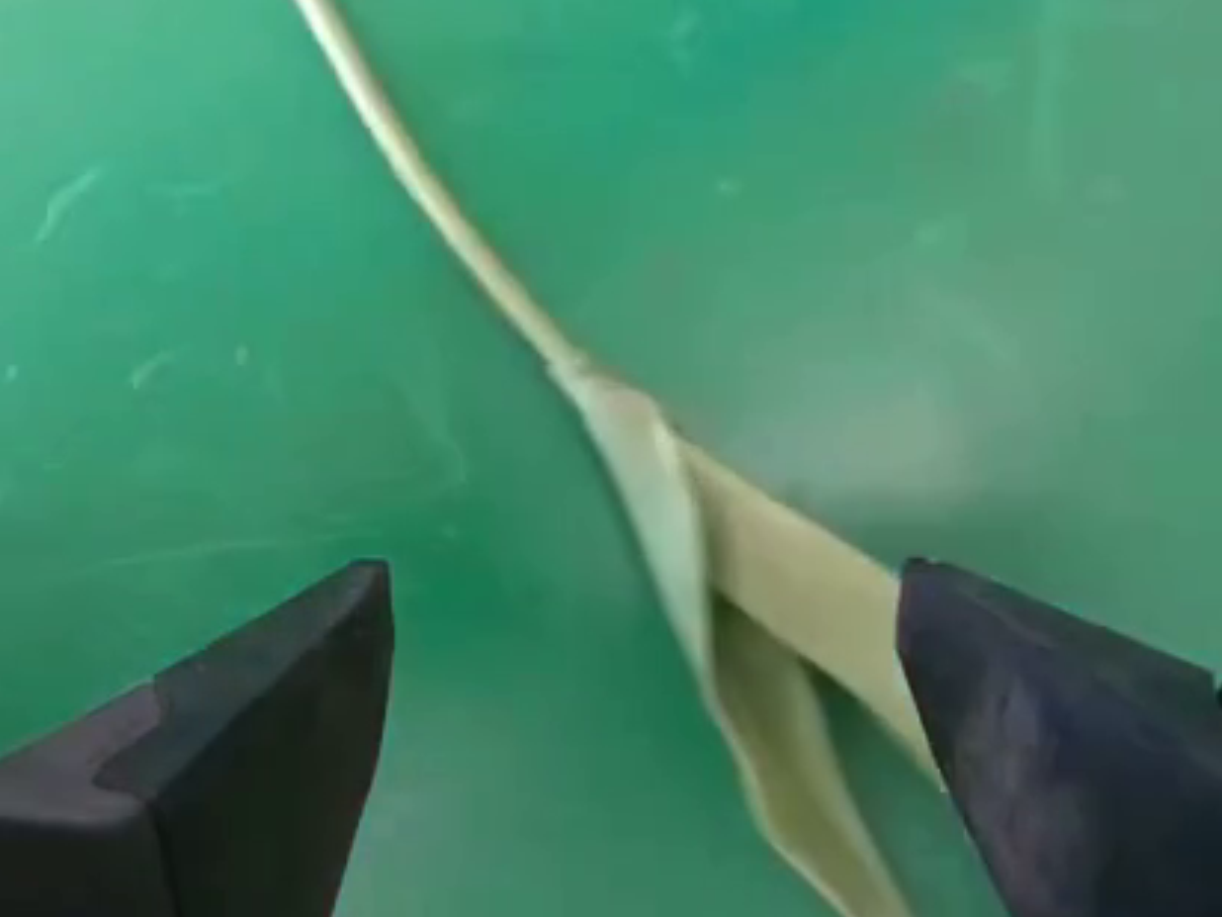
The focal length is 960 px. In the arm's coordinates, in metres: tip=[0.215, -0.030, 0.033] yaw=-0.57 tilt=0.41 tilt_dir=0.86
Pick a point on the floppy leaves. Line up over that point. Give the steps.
Floppy leaves: pixel (772, 666)
Going straight down, the gripper lands at: (620, 571)
Error right in the picture: about 0.024 m
Error up in the picture: about -0.015 m
Picture right, in the arm's axes = (cos(yaw), sin(yaw)) = (cos(-0.57), sin(-0.57)) = (0.842, -0.540)
Picture up, in the arm's axes = (-sin(yaw), cos(yaw)) = (0.540, 0.842)
Move = error right * picture right + error up * picture up = 0.024 * (0.842, -0.540) + (-0.015) * (0.540, 0.842) = (0.012, -0.026) m
Target = tip + move = (0.215, -0.030) + (0.012, -0.026) = (0.227, -0.056) m
Distance to move = sqrt(0.012^2 + (-0.026)^2) = 0.029 m
Lined up before the move (within 0.02 m)? 0.029 >= 0.02, so no
